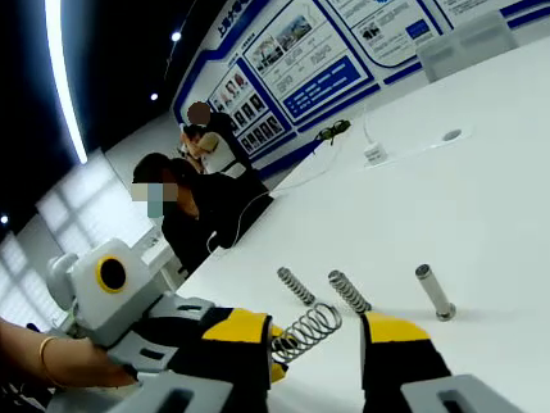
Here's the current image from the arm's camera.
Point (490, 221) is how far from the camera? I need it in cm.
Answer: 20.3
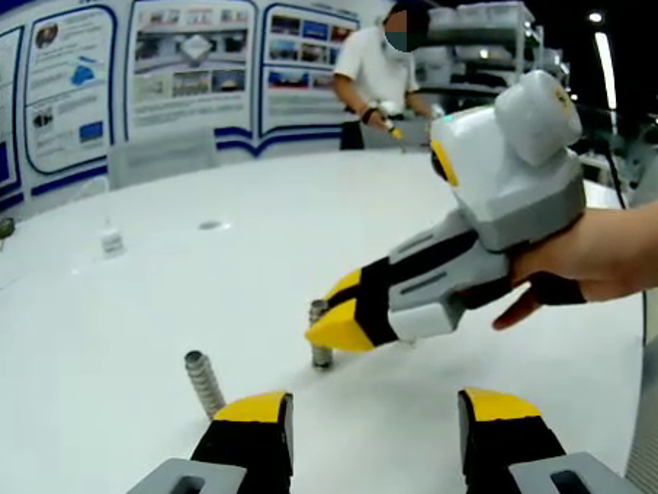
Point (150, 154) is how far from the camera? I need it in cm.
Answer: 93.5
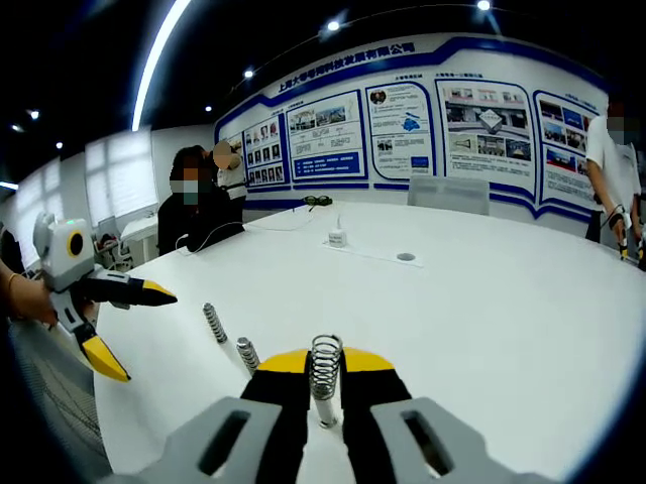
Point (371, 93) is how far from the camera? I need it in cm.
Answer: 179.1
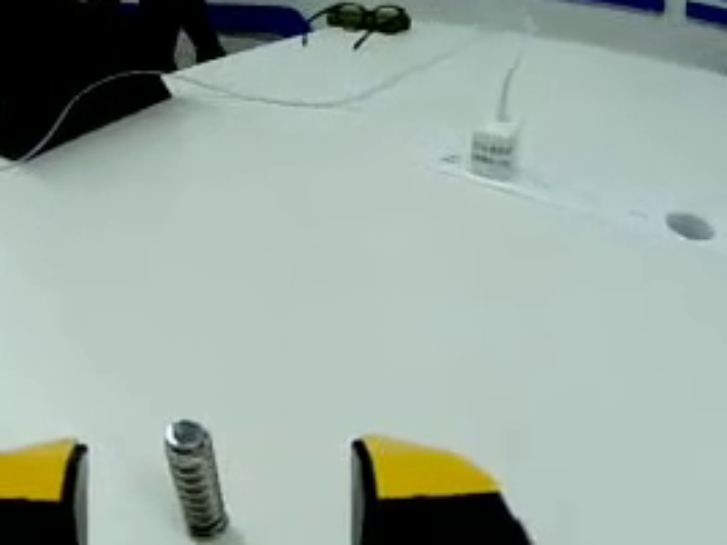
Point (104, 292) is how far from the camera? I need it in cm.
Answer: 32.3
